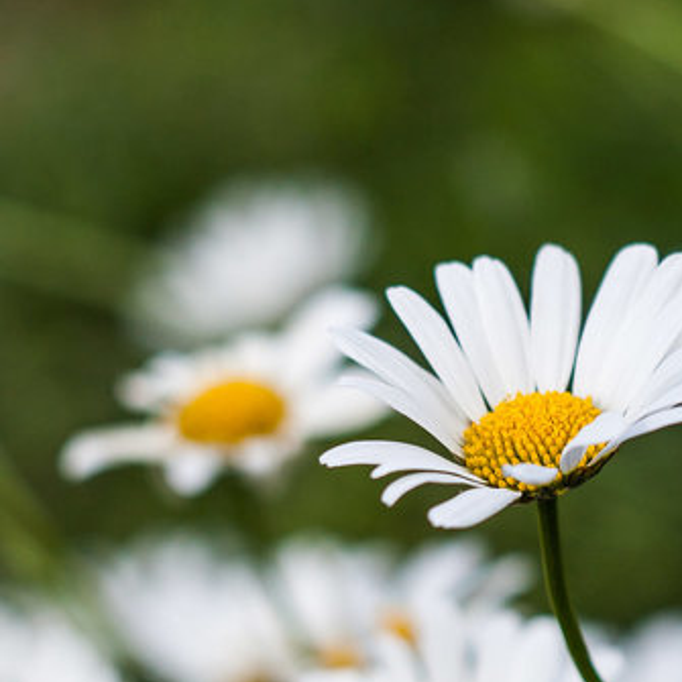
| the yellow pollen disc at (528,434) z-depth (cm) | 34 |
| camera range to the white daisy flower at (534,375) (cm) | 36 |
| distance from camera to the spot at (601,345) (cm) | 35 |
| nearest pick (the spot at (216,420), the spot at (552,369)) | spot at (552,369) |
| the spot at (196,408) z-depth (cm) | 45 |
| dist the white daisy flower at (534,375) to the yellow pollen disc at (528,434) (cm) | 2 |
